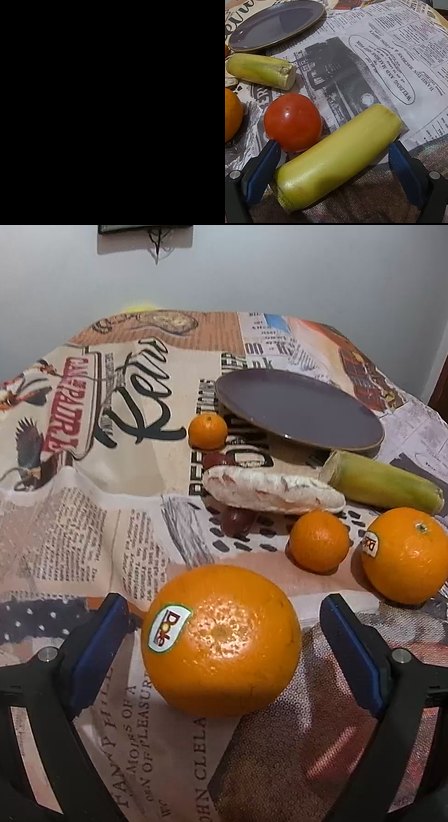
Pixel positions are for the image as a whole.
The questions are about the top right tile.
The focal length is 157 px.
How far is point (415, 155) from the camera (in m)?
0.116
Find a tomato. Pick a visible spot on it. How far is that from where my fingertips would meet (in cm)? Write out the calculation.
Where the fingertips would meet: at (334, 145), depth ≈ 12.9 cm
Tomato: at (292, 122), depth ≈ 10.8 cm
Forward = object depth - fingertip depth = 10.8 - 12.9 = -2.1 cm
Right of the fingertips ≈ -3.0 cm
Down from the fingertips ≈ -2.3 cm
Distance = √(forward² + right² + down²) = √((-2.1)² + (-3.0)² + (-2.3)²) = 4.3 cm
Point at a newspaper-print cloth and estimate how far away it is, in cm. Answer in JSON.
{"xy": [401, 56], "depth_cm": 17.5}
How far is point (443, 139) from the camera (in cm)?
11.6
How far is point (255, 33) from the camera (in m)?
0.261
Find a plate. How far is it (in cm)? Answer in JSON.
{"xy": [276, 25], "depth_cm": 26.4}
